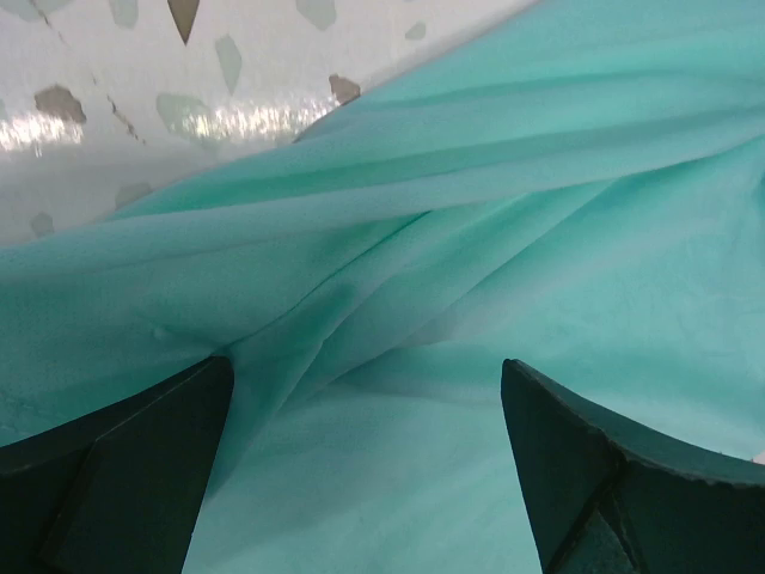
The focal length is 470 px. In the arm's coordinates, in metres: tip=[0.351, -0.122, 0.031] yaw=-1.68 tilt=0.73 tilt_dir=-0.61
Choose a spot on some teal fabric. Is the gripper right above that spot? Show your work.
Teal fabric: at (543, 200)
Going straight down, the gripper lands at: (329, 334)
Error right in the image ≈ 0.102 m
Error up in the image ≈ 0.051 m
Image right, in the arm's axes = (cos(yaw), sin(yaw)) = (cos(-1.68), sin(-1.68)) = (-0.109, -0.994)
Image up, in the arm's axes = (-sin(yaw), cos(yaw)) = (0.994, -0.109)
Move = error right × image right + error up × image up = 0.102 × (-0.109, -0.994) + 0.051 × (0.994, -0.109) = (0.040, -0.107) m
Goal = tip + move = (0.351, -0.122) + (0.040, -0.107) = (0.391, -0.229) m
Length of the move = √(0.040² + (-0.107)²) = 0.114 m
Lined up (within 0.02 m)? 0.114 ≥ 0.02, so no
